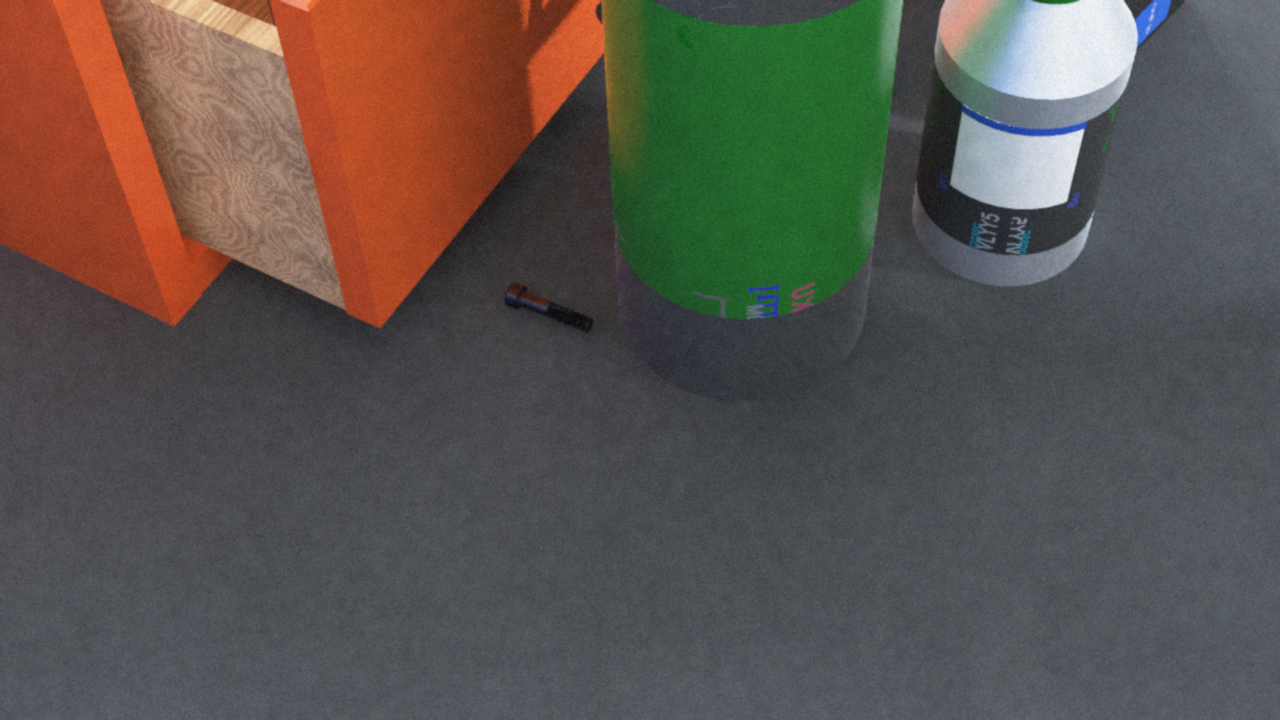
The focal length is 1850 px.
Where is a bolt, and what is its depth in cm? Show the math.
Position in the image: (545, 307)
Edges: (506, 292), (591, 326)
Span in the image = √((591 - 506)² + (326 - 292)²) = 92 px
Actual span ≈ 2.9 cm
Distance = focal length · actual span / span in the image = 1850 · 2.9 / 92 = 58.3 cm
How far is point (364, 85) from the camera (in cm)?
48.4
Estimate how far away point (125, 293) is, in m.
0.57
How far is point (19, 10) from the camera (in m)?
0.47
